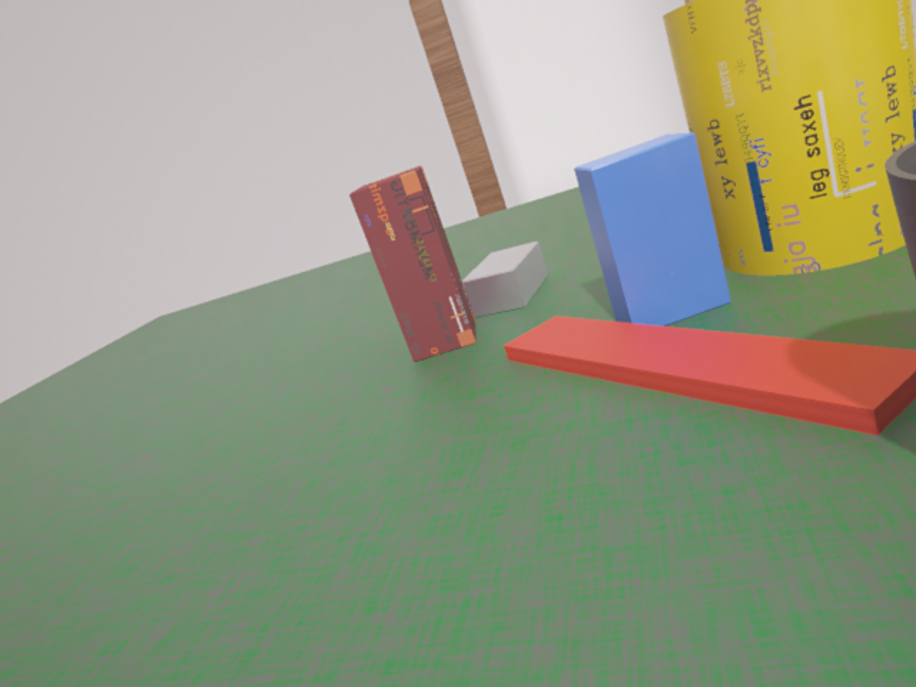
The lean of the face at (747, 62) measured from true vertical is 1 degree.
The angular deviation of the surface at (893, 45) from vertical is 1 degree.
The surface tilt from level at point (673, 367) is 1 degree.
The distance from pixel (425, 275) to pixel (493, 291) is 5.9 cm.
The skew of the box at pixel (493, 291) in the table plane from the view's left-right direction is 69 degrees.
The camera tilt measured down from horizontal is 17 degrees.
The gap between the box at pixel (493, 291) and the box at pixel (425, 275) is 0.5 cm.
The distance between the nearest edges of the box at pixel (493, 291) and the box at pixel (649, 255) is 8.0 cm.
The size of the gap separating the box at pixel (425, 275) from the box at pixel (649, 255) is 7.8 cm.
